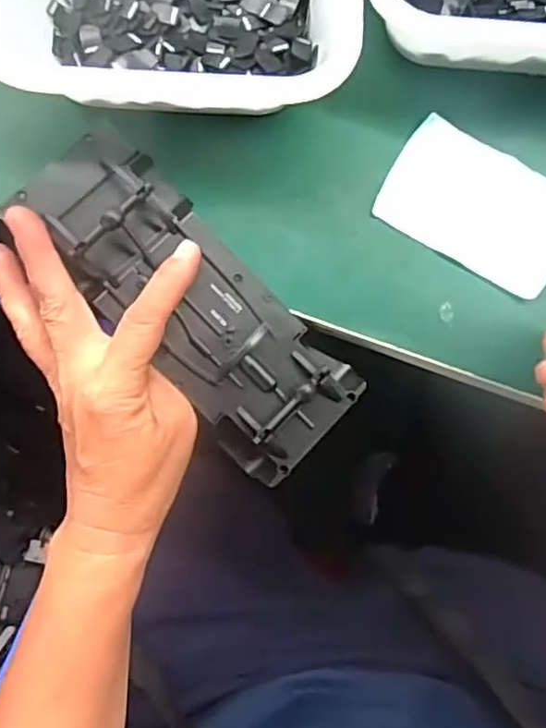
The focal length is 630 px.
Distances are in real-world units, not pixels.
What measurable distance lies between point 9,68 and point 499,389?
0.29 m

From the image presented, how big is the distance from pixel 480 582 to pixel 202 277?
32.3cm

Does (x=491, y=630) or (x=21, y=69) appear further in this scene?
(x=491, y=630)

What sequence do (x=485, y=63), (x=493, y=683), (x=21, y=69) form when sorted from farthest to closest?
(x=493, y=683)
(x=485, y=63)
(x=21, y=69)

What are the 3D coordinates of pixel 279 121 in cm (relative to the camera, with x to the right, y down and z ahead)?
(0.4, -13.8, 34.4)

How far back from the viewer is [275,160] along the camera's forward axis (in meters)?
0.34

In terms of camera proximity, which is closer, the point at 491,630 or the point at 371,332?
the point at 371,332

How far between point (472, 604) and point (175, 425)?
279 mm

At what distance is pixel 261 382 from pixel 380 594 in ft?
0.74

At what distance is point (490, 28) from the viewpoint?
0.33 metres

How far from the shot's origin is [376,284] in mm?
337

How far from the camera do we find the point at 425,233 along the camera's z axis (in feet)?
1.11

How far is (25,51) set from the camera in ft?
1.01

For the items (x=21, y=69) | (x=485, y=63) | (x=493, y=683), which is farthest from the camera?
(x=493, y=683)

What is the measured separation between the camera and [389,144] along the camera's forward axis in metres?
0.34

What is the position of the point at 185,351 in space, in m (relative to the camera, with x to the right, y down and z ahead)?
(-0.044, -0.008, 0.319)

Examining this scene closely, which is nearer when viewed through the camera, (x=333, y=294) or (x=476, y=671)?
(x=333, y=294)

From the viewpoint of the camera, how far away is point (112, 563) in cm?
30.6

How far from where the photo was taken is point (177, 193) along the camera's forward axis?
0.33 meters

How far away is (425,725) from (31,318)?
1.021 feet

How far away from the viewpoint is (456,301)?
335 millimetres

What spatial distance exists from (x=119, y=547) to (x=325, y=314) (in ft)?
0.50

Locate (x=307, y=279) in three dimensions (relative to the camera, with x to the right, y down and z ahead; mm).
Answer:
(19, -47, 339)
